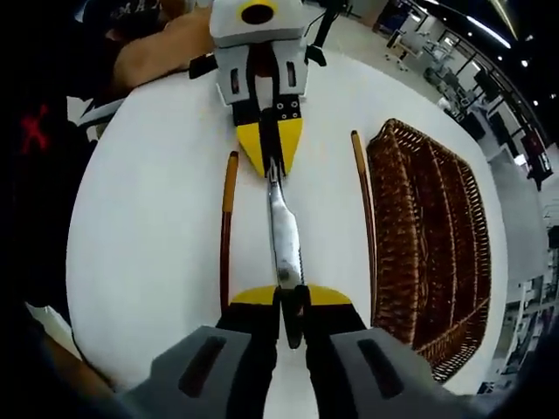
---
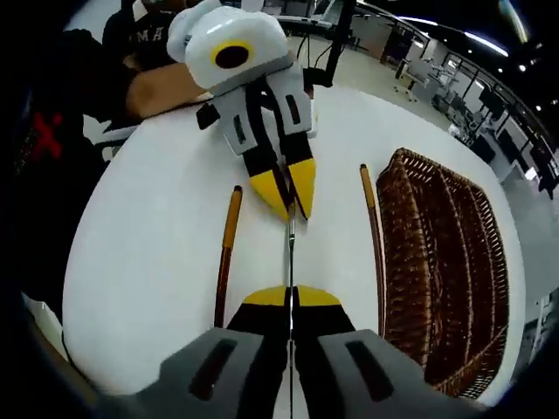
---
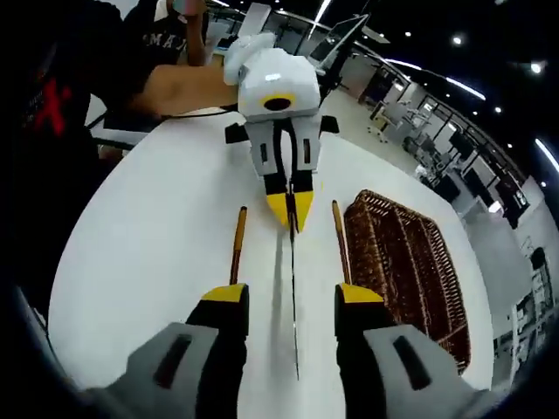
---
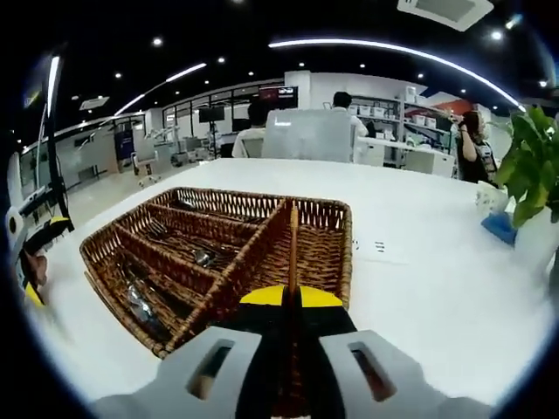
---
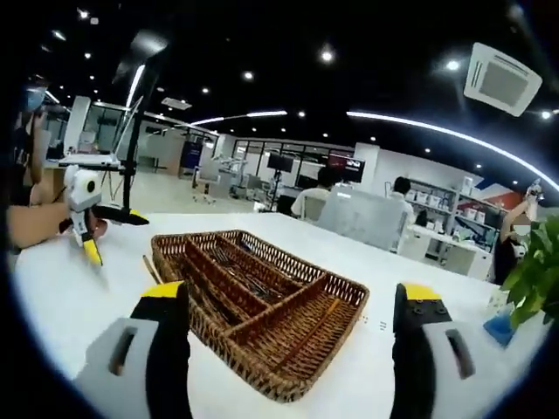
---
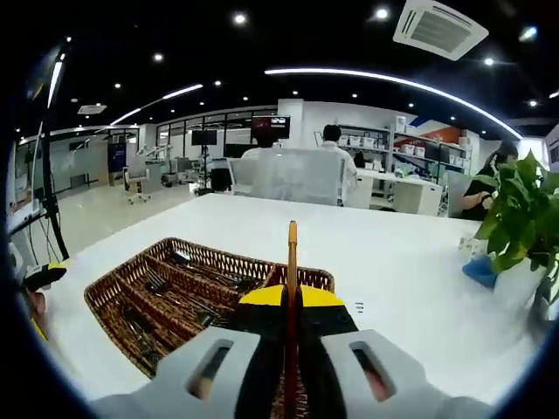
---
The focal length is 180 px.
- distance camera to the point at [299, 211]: 78.6 cm.
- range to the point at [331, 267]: 38.7 cm.
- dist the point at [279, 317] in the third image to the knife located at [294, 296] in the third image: 2.9 cm.
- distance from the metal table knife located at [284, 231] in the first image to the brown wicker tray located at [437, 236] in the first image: 18.6 cm.
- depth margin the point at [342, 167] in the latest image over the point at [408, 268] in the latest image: 50.6 cm.
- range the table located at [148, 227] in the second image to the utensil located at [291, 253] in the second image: 13.9 cm.
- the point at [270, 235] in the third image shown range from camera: 22.3 cm.
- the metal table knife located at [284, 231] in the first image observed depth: 14.9 cm.
